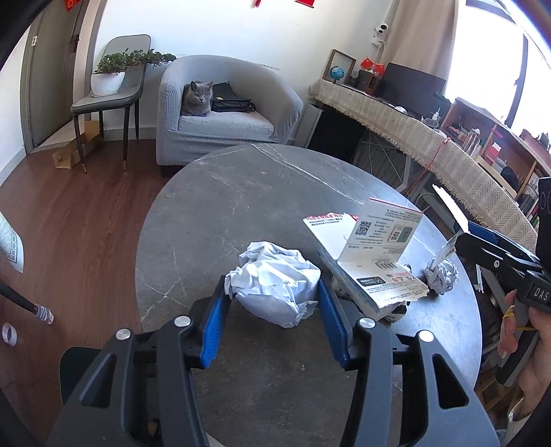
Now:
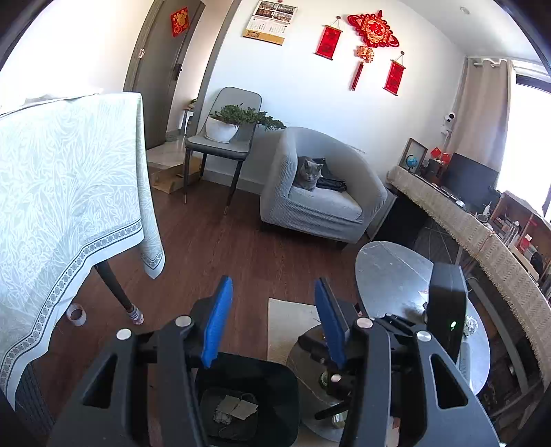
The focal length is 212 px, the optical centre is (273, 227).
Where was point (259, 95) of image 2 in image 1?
[148, 35]
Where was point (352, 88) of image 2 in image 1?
[256, 5]
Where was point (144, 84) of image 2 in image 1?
[40, 69]
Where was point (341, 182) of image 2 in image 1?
[247, 101]
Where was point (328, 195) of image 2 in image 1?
[228, 117]
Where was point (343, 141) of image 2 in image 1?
[249, 61]
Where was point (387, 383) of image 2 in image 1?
on the gripper
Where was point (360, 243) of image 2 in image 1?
hidden
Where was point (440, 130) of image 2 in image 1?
[370, 41]
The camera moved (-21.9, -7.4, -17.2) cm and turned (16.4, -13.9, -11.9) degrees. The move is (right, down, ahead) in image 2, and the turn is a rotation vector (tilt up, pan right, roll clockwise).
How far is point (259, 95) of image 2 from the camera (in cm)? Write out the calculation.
Match in image 1: (148, 35)
Lens distortion: too large to triangulate
Depth by eye ≈ 137.7 cm
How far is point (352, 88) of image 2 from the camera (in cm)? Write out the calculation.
Match in image 1: (256, 5)
Lens distortion: too large to triangulate
Depth by eye ≈ 133.4 cm
